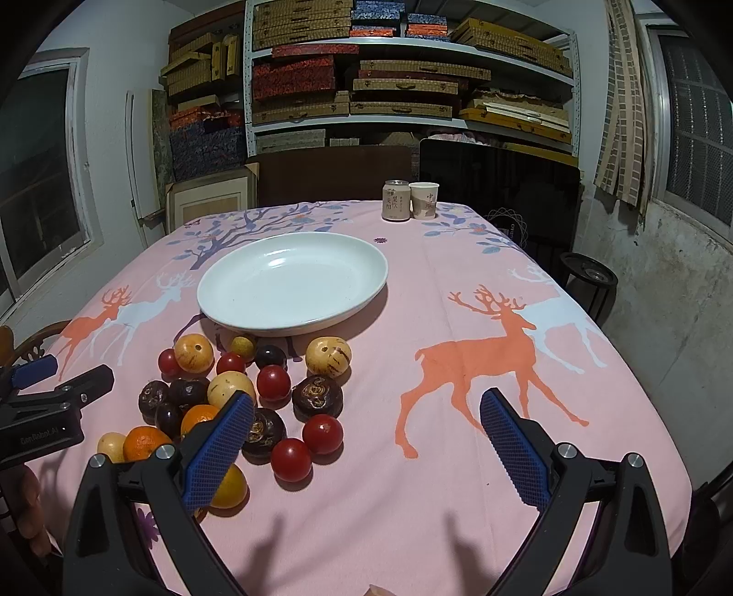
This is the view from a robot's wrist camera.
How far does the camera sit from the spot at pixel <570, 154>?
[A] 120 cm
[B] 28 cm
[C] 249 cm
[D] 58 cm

[A]

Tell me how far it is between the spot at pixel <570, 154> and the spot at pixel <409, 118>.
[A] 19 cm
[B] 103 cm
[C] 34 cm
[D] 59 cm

[B]

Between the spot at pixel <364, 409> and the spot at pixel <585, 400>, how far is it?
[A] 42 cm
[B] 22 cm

[B]

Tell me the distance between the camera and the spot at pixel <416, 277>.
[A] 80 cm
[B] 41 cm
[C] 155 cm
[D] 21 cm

[B]

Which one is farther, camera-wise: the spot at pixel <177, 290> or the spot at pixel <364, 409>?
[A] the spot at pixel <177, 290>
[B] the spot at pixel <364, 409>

[A]

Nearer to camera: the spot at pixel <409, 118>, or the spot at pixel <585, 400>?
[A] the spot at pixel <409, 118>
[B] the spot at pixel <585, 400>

[B]

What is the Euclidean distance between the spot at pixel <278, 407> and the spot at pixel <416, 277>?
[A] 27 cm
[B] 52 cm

[A]

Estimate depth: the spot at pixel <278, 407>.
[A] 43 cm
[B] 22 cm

[B]

